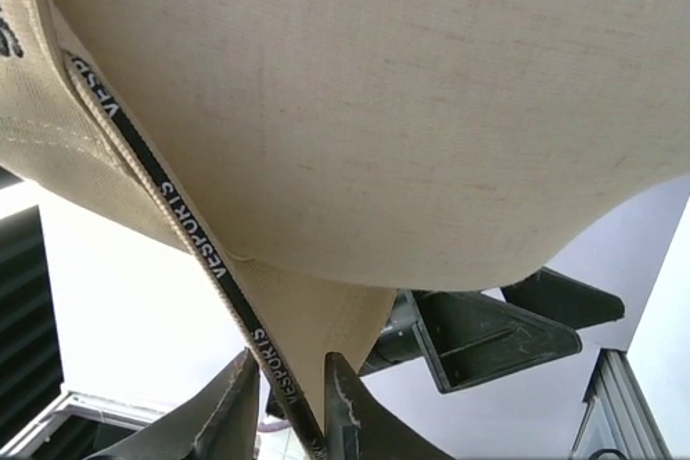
| L/R offset to the beige cap at <356, 114> | right 1.5 centimetres |
| fingertips to the beige cap at <356, 114> along approach axis | 2.8 centimetres |
